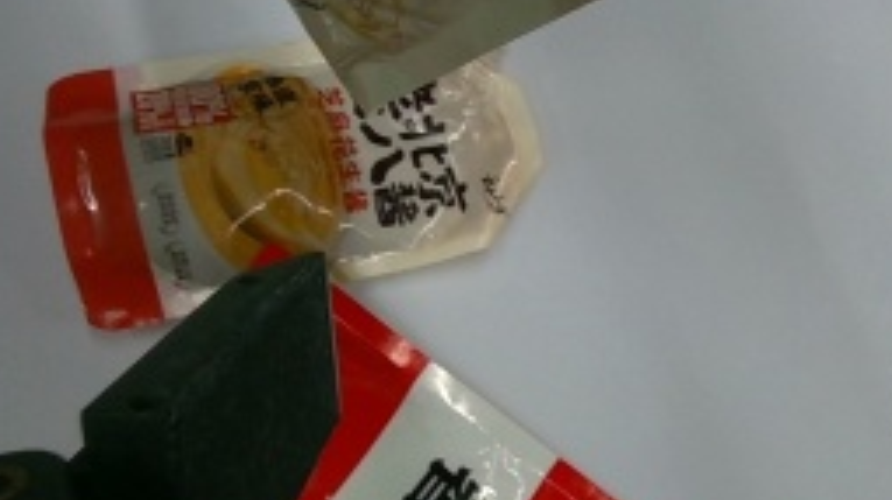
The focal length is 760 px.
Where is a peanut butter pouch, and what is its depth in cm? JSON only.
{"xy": [225, 166], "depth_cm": 24.8}
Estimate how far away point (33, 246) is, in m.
0.24
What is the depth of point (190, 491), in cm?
6.4
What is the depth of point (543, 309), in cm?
28.7
